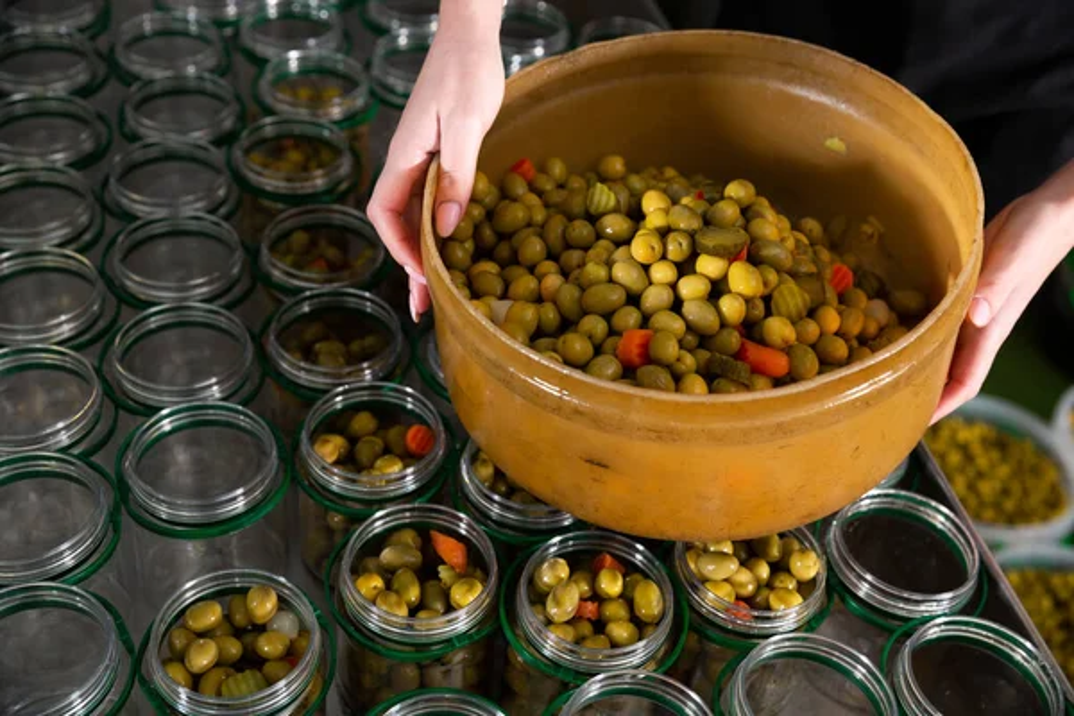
* **width of the glass jar rim at pixel x=212, y=507 in scene (mm):** 100
* **the glass jar rim at pixel x=212, y=507 depth (from camera) (mm):** 1044
